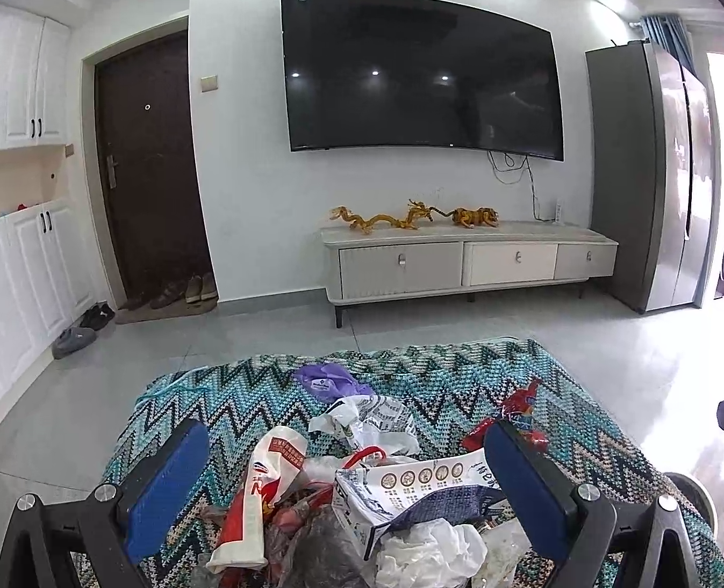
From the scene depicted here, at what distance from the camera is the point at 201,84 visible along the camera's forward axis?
127.2 centimetres

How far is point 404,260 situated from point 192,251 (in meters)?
1.573

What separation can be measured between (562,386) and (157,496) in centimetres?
45.1

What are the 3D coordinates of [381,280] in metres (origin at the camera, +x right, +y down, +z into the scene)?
(0.089, -0.063, 1.484)

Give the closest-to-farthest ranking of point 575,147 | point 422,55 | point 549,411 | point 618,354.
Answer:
point 549,411 → point 618,354 → point 422,55 → point 575,147

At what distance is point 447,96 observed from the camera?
1.433 metres

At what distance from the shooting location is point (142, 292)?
208.5 centimetres

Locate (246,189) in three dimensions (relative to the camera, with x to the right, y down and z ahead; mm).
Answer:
(-558, -528, 1511)

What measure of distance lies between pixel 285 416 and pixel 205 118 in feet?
5.180

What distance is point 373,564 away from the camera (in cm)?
15.5

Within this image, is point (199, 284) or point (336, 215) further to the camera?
point (199, 284)

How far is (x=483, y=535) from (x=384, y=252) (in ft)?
4.303

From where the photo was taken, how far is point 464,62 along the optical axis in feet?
4.470

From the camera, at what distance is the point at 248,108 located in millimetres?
1363

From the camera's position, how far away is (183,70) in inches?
65.21

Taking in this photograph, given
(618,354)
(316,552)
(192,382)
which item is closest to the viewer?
(316,552)

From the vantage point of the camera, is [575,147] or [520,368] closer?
[520,368]

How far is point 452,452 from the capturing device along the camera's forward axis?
0.972 ft

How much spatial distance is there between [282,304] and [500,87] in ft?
5.638

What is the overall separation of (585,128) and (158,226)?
305.4 cm

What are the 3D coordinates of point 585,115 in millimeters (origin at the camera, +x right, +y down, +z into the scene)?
(1506, -1251, 1610)

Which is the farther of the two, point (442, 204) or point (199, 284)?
point (199, 284)

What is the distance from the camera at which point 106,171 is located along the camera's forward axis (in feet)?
5.911
